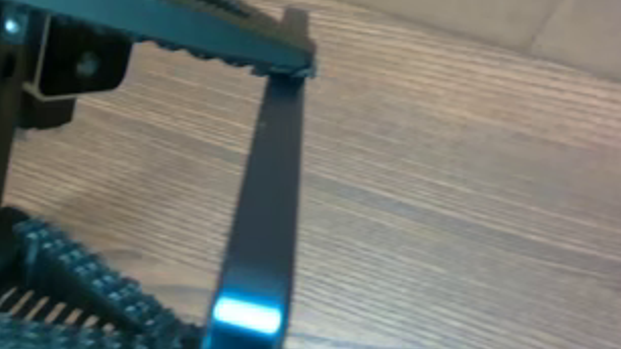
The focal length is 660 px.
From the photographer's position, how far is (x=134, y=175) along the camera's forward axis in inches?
16.72

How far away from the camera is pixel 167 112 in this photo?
45.4 cm

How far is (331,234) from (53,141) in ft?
0.644

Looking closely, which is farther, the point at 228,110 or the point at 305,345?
the point at 228,110

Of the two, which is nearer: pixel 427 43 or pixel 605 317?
pixel 605 317

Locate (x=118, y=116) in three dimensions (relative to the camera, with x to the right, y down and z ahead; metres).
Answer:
(-0.134, -0.040, 0.445)

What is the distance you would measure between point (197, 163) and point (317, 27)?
15.4cm

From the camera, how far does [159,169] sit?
0.431 meters

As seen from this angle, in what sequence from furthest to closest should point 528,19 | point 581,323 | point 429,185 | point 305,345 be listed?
1. point 528,19
2. point 429,185
3. point 581,323
4. point 305,345

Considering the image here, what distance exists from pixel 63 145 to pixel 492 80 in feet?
1.034

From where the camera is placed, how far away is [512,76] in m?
0.521

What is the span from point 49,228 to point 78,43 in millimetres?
61

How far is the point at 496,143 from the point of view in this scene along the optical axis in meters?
0.487

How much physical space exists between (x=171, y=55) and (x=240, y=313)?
0.442 meters

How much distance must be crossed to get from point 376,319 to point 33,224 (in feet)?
0.852

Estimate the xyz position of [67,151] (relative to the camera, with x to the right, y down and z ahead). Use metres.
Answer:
(-0.164, -0.016, 0.426)

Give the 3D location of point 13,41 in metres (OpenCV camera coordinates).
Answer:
(-0.080, -0.036, 0.166)

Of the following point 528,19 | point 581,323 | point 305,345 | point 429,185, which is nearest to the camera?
point 305,345

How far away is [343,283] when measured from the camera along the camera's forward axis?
0.413 meters

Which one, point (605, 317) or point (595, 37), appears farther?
point (595, 37)

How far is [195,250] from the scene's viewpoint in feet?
1.331

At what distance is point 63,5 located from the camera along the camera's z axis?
11.1 cm

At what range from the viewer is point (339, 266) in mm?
418
